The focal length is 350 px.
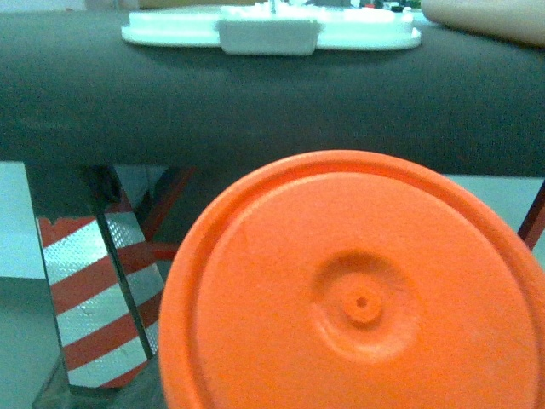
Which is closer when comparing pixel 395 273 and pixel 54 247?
pixel 395 273

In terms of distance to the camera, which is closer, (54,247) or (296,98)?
(296,98)

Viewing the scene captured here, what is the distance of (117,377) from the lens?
0.704 metres

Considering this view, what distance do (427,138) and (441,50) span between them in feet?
0.243

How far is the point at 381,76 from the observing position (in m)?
0.214

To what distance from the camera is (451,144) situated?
0.216m

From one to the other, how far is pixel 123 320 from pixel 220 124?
572 millimetres

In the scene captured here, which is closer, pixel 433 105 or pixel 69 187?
pixel 433 105

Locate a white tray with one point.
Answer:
(272, 31)

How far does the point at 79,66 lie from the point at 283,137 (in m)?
0.141

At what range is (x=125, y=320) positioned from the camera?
2.140 ft

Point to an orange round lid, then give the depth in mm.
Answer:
(361,294), 70 mm

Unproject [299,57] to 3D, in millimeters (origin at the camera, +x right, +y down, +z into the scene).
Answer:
(13, -98, 217)

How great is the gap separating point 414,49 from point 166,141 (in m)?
0.178

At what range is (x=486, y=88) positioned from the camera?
0.214m

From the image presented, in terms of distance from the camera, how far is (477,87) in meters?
0.213

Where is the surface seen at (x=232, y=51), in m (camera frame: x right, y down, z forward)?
(-0.029, -0.099, 0.211)

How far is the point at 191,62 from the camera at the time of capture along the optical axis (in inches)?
8.51

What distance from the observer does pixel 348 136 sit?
21.7 centimetres
